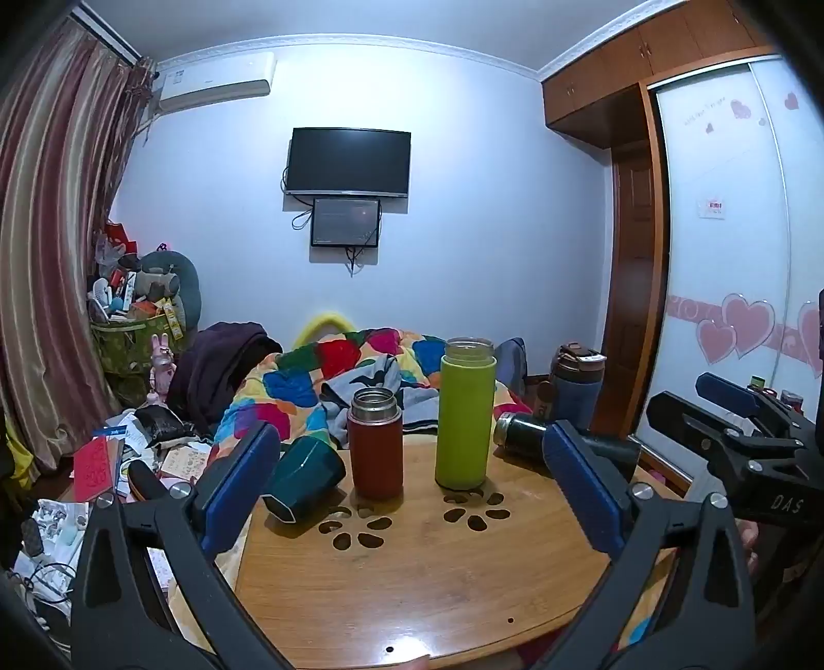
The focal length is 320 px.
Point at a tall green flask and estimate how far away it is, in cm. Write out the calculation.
Location: (464, 415)
Edge pixels: (438, 413), (493, 416)
Apparent size = √((493 - 438)² + (416 - 413)²) = 55 px
Actual size ≈ 6.3 cm
Depth = focal length × actual size / apparent size = 320 × 6.3 / 55 = 36.7 cm
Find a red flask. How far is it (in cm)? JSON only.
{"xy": [375, 442], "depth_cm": 31.8}
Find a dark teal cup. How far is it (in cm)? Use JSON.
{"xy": [304, 476], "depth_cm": 29.2}
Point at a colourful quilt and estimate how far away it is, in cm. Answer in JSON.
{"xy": [329, 371], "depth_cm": 92.6}
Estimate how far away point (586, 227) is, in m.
2.228
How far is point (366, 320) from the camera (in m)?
2.018
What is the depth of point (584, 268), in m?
2.296
